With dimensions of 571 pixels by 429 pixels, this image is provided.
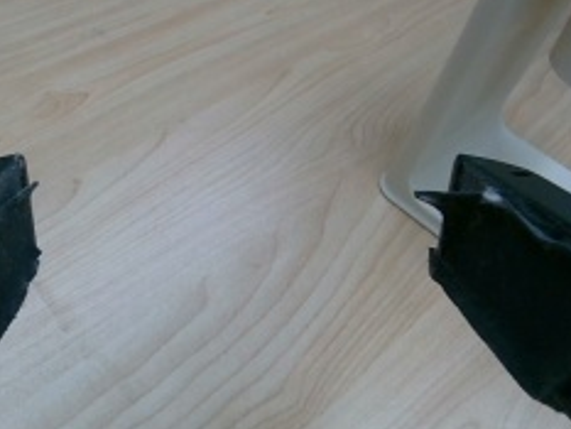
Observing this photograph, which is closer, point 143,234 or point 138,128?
point 143,234

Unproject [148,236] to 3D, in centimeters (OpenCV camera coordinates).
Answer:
(-7.4, 1.2, 28.1)

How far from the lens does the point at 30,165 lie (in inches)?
11.62

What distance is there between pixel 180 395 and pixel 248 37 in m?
0.280

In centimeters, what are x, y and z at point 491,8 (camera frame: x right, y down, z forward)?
(8.7, -8.9, 24.1)

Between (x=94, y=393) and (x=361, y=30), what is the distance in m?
0.346

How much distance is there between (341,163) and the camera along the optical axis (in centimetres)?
34.4

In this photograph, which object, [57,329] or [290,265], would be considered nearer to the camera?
[57,329]

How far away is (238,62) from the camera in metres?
0.389

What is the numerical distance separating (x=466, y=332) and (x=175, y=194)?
0.170m

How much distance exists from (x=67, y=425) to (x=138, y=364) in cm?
4.0

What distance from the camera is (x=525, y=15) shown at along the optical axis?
245mm

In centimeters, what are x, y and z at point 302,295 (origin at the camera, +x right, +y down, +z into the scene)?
(0.8, 4.1, 27.9)

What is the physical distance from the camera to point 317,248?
299 mm

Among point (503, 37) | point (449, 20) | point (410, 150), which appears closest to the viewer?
point (503, 37)

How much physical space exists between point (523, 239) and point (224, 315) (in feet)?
0.630

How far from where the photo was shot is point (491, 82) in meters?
0.280

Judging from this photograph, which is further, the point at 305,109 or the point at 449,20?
the point at 449,20

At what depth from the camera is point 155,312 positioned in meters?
0.256

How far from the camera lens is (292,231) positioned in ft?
0.993

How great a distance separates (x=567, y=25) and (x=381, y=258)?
0.138 meters

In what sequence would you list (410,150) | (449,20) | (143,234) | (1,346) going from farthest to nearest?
(449,20) > (410,150) > (143,234) > (1,346)

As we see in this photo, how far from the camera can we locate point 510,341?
0.092 m
